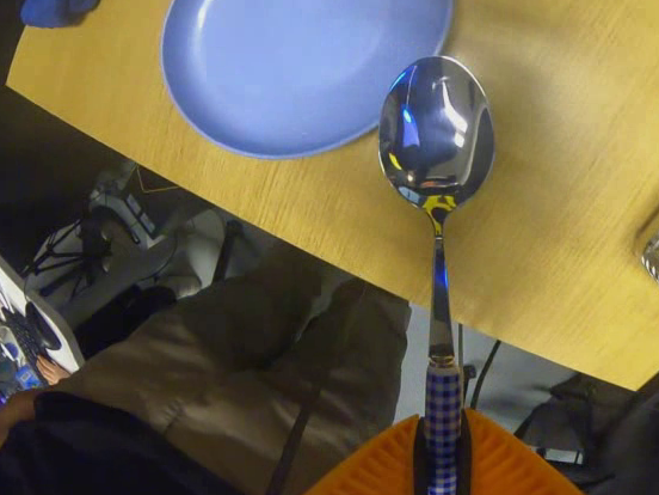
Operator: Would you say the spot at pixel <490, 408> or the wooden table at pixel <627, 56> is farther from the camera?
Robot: The spot at pixel <490, 408>
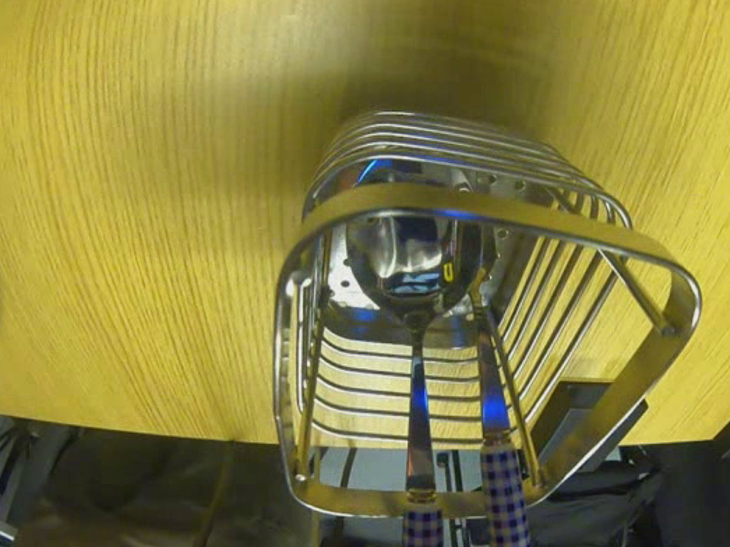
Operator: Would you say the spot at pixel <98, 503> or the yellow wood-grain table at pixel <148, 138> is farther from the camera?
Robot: The spot at pixel <98, 503>
